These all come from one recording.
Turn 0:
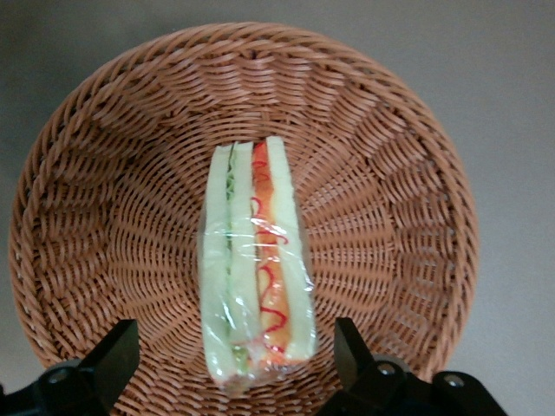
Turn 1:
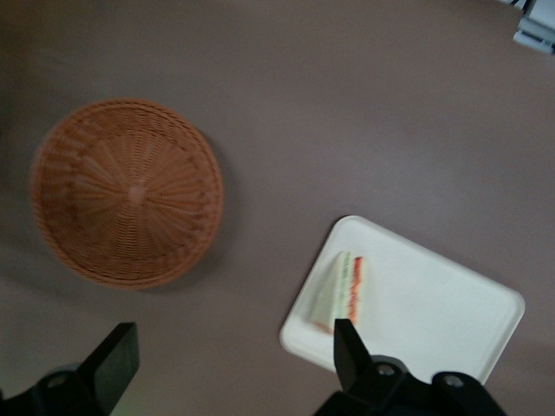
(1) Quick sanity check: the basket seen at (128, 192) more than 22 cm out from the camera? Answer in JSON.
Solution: {"result": true}
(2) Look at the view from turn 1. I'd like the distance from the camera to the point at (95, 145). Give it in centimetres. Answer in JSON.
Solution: {"result_cm": 54.5}
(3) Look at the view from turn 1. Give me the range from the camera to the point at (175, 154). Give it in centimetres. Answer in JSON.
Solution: {"result_cm": 55.1}
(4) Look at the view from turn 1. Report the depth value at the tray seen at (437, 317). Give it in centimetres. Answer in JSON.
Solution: {"result_cm": 59.8}
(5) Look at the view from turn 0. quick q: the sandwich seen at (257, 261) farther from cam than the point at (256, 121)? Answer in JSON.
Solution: {"result": false}
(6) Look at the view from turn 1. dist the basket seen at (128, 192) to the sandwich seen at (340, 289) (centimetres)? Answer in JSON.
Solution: {"result_cm": 39.6}
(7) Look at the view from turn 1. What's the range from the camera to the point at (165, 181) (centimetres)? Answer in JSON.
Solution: {"result_cm": 55.4}
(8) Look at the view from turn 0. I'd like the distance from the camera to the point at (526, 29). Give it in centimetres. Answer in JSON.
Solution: {"result_cm": 24.2}
